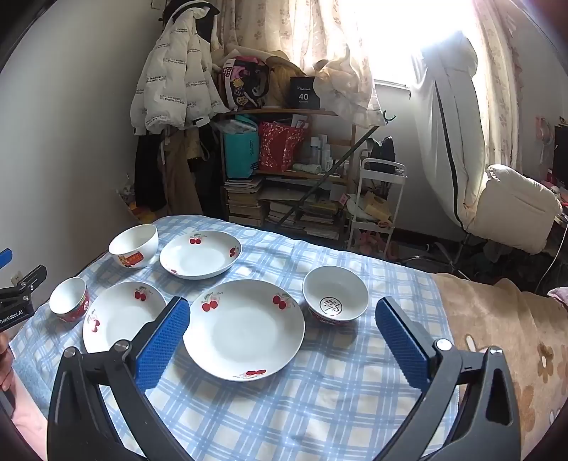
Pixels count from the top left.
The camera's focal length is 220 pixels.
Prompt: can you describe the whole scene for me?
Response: white plates and bowls are laid out on a covered table, with black gripper jaws with blue pads reaching in from the bottom. behind it there's a cluttered shelf with bags and stacks of papers, and a puffy white jacket hangs on the left. a bright window with patterned curtains is at the back.

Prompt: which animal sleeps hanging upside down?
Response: a bat

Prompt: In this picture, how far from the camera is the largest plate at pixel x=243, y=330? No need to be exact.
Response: ~32 cm.

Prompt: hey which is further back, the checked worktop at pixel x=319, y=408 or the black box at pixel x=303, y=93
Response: The black box.

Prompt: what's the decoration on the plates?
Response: small red fruit, like cherries or berries

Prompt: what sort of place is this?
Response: a cluttered room in a home

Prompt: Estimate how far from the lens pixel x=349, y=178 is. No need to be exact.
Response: ~100 cm.

